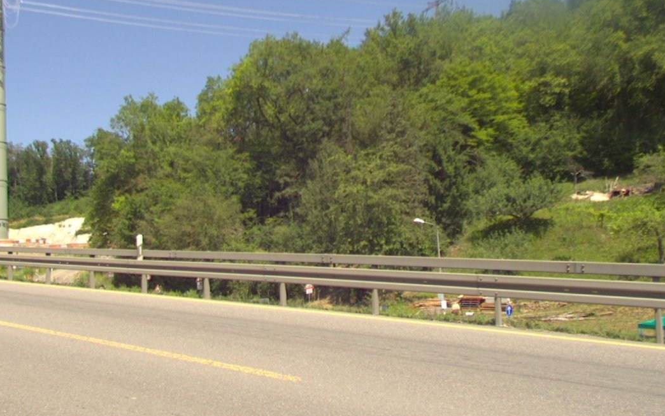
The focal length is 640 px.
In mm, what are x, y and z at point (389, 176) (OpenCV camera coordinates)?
(4585, -2568, 54324)

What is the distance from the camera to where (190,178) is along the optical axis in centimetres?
6045

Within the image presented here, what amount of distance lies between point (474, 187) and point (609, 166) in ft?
39.9

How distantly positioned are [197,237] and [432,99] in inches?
1062

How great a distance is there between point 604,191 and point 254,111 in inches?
1521

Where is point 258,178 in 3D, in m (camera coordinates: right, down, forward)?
(-8.59, -3.30, 72.73)

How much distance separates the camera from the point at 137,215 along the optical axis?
212 feet

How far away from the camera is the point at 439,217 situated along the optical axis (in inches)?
2196

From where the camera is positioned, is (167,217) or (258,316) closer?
(258,316)

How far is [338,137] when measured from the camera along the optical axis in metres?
62.8

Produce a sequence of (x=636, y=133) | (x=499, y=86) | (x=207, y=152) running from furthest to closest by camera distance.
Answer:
(x=207, y=152) → (x=499, y=86) → (x=636, y=133)

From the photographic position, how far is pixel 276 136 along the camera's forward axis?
69887mm

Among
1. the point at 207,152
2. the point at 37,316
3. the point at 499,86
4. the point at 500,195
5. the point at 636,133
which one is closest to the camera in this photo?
the point at 37,316

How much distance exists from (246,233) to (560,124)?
33544 millimetres

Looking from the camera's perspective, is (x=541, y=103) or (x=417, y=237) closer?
(x=417, y=237)

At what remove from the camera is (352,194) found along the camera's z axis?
5021 centimetres

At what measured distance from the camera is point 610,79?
64658mm

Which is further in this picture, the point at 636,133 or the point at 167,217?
the point at 636,133

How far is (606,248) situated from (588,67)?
75.4 feet

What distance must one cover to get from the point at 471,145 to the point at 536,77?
1297 cm

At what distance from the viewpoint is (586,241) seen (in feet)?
166

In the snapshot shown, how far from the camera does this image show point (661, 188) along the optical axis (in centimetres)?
5114

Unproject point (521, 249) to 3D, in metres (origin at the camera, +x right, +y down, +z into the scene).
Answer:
(13.21, 2.82, 47.38)
